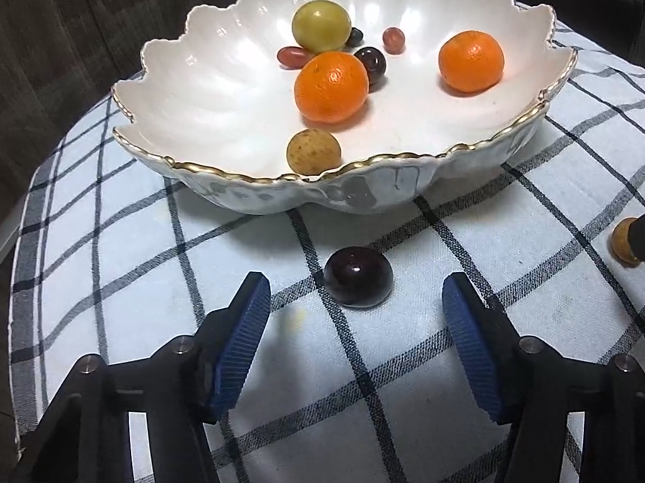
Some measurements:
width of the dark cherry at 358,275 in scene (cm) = 2.8
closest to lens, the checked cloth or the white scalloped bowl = checked cloth
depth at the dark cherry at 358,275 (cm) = 13.1
